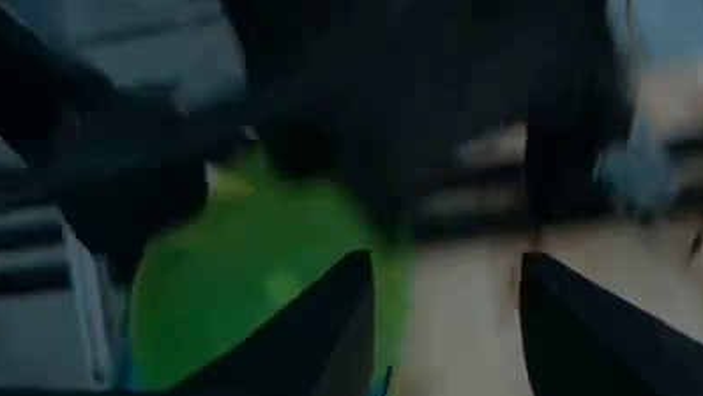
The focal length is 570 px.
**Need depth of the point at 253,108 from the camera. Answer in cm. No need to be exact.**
I'd estimate 18 cm.

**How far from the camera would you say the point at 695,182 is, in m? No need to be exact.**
It's roughly 0.44 m from the lens.

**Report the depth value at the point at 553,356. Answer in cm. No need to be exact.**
Roughly 9 cm from the viewpoint.

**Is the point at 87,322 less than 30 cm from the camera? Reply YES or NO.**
NO

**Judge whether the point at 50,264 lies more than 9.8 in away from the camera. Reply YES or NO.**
YES

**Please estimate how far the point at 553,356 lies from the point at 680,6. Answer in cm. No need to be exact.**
About 241 cm.

